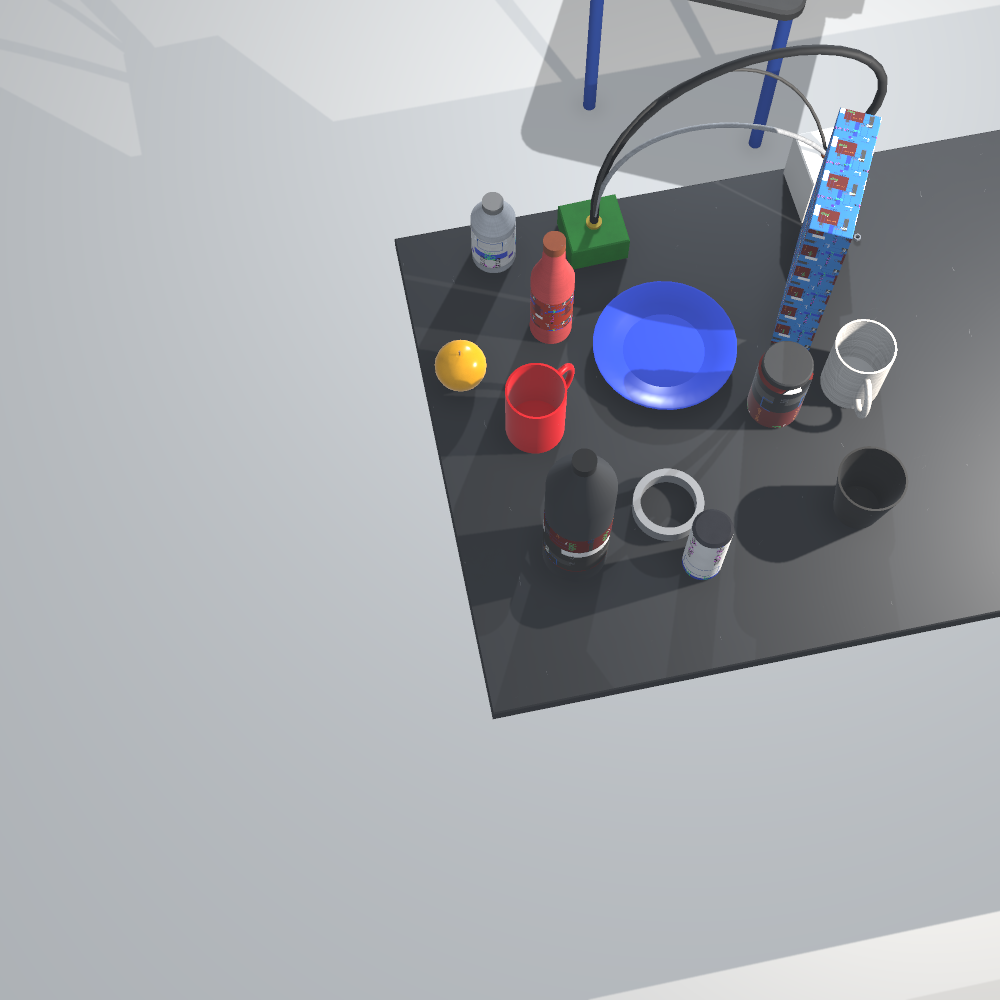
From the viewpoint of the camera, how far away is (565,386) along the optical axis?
205.6 cm

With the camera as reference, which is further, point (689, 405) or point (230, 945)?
point (230, 945)

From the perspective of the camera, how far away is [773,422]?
2133 mm

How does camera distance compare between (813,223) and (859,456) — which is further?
(859,456)

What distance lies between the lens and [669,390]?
217.2 centimetres

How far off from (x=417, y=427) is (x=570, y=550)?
127.5 cm

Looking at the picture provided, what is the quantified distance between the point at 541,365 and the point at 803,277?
36.2 cm

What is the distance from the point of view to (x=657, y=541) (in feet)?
6.88

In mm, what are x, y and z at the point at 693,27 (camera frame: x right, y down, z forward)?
(445, -1086, 3561)

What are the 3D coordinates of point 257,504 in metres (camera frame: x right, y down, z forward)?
(-0.491, 0.009, 3.135)

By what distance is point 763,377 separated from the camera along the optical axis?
2056 millimetres

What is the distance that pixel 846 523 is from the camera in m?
2.09

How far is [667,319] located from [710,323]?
2.42 inches

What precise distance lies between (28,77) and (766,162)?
167.8 centimetres

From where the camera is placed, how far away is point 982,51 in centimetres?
353.0

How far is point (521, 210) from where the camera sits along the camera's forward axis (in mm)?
3385

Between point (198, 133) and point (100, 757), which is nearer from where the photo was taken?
point (100, 757)

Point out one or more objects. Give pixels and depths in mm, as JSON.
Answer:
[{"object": "box", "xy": [827, 226], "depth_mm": 1921}, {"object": "bottle", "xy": [493, 234], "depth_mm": 2157}]
